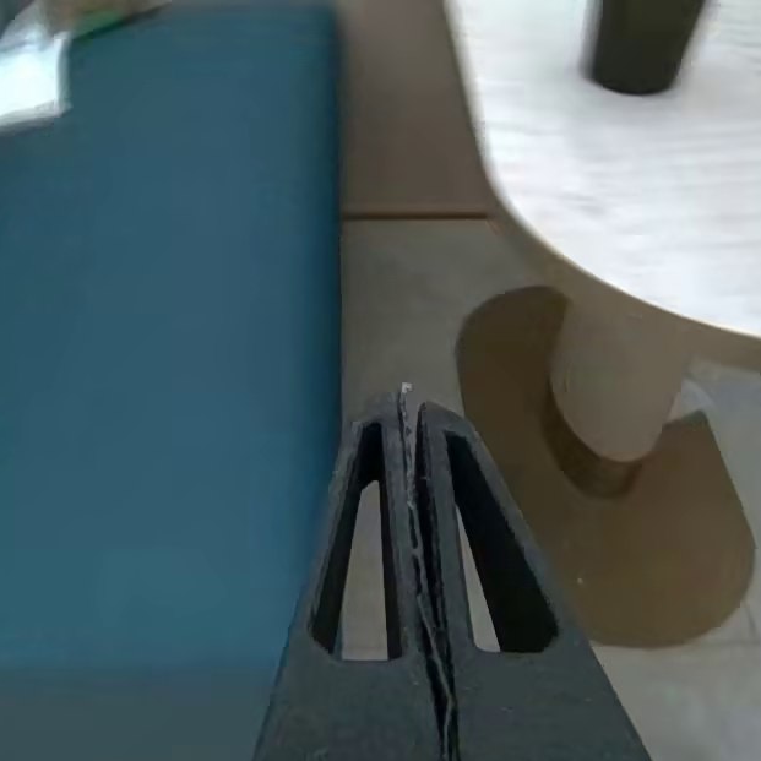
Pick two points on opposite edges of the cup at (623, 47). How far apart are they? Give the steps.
Real size ≈ 5.9 cm
Opposite edges: (585, 47), (688, 47)
Size in the image = 688 - 585 = 103 px
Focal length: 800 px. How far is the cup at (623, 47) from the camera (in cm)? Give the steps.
Distance from the camera = focal length × real size / size in the image = 800 × 5.9 / 103 = 45.8 cm
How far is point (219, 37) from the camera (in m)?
1.17
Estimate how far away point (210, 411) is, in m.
0.69
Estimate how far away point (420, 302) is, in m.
1.49
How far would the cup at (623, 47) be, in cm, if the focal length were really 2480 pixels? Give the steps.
Distance from the camera = focal length × real size / size in the image = 2480 × 5.9 / 103 = 142.1 cm
